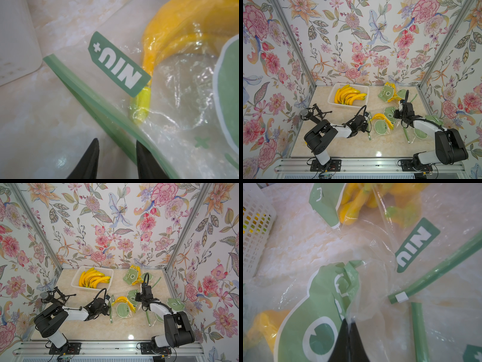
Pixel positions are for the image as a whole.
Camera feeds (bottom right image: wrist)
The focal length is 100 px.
- the point at column 285, row 219 vs the point at column 278, row 270, which is further away
- the point at column 285, row 219
- Camera distance of the point at column 390, row 332? Round it. Don't use digits.
- fifteen centimetres
- Would you say the point at column 250, row 251 lies more than 46 centimetres from where the camera is?
- nope
- How far is it from the point at column 250, row 225 over to the point at column 278, row 270? Round it. Don't use digits.
- eleven centimetres
- What distance is there between the point at column 285, row 219 and the point at column 456, row 337? Round it. Don't use digits.
- forty centimetres
- Is the point at column 250, row 225 less than 47 centimetres from the camera?
- yep
- Measured from the camera, is the point at column 287, row 211 farther than the point at column 456, row 337?
- yep
- Distance between the point at column 250, row 251 and the point at column 390, row 332 please
Round it. Don't use digits.
- thirty-three centimetres
